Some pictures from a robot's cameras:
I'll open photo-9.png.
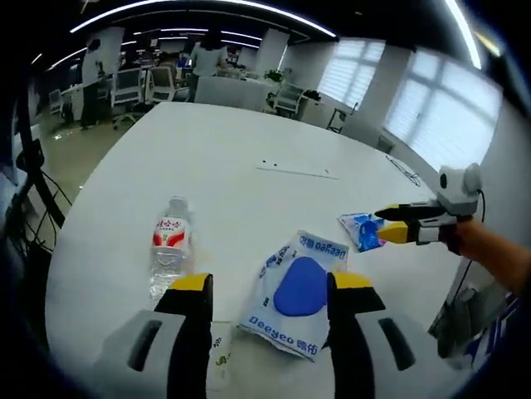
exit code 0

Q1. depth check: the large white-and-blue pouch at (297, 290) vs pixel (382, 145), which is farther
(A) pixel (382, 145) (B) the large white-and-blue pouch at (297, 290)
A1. A

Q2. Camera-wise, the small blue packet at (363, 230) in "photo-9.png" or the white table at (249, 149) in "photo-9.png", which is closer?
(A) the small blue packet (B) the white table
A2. A

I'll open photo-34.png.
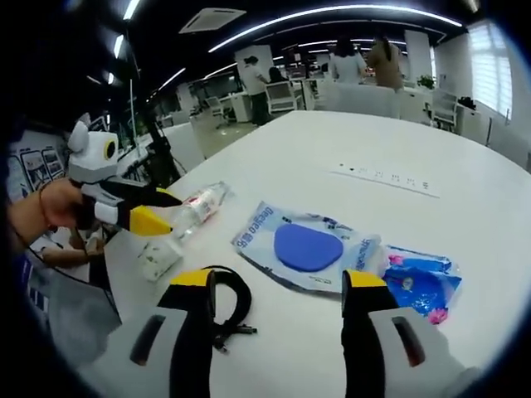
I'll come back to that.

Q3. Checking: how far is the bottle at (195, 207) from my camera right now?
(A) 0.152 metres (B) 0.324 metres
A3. B

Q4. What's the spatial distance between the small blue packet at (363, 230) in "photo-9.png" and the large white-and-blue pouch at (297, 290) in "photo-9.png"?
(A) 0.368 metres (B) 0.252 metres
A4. B

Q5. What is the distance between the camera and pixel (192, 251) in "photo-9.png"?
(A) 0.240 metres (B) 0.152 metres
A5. A

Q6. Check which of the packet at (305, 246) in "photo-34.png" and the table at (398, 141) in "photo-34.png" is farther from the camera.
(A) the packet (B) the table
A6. B

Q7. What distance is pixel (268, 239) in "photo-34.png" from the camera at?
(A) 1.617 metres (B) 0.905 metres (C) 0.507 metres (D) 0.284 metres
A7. D

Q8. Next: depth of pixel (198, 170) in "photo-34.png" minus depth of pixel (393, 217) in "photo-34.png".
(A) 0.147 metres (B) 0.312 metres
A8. B

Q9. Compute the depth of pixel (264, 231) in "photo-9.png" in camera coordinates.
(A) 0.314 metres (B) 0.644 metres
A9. A

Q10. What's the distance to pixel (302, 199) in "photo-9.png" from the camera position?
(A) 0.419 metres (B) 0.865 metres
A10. A

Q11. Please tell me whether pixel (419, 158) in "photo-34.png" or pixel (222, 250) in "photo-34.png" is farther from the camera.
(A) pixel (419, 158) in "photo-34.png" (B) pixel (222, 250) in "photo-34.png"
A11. A

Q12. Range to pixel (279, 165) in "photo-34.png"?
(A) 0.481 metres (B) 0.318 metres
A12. A

